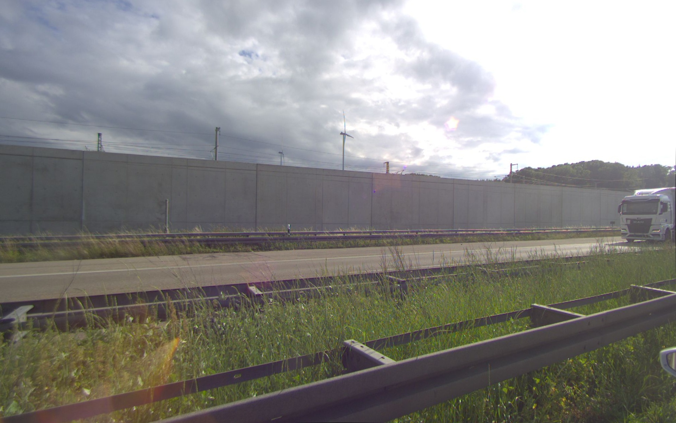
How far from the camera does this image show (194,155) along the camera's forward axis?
74.2 ft

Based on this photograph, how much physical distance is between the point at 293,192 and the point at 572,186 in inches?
1589

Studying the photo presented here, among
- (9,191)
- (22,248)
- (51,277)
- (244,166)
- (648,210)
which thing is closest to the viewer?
(51,277)

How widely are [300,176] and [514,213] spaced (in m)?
27.1

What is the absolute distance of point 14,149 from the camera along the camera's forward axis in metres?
18.2

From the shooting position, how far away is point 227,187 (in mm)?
23619

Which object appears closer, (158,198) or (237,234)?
(237,234)

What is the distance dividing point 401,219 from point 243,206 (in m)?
14.2

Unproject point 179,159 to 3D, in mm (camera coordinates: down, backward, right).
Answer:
(-3354, -22131, -10296)

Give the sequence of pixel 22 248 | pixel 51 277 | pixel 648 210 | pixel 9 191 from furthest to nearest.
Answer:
pixel 648 210, pixel 9 191, pixel 22 248, pixel 51 277

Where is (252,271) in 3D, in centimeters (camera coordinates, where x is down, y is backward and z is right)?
(155, -969, -247)

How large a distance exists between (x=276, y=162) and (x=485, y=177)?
23.5 meters

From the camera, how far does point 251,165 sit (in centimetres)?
2445

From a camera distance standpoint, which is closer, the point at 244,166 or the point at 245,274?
the point at 245,274

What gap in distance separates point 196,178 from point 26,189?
847cm

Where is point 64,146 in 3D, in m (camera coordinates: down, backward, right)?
(-3.62, -19.24, -15.30)

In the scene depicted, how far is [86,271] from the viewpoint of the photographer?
983cm

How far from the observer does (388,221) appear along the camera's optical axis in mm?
30700

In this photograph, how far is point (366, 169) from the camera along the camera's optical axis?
97.0 ft

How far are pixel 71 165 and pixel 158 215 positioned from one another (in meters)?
5.07

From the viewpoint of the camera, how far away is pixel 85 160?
19.7m

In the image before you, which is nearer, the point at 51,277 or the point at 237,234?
the point at 51,277

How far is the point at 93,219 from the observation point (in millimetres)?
19851
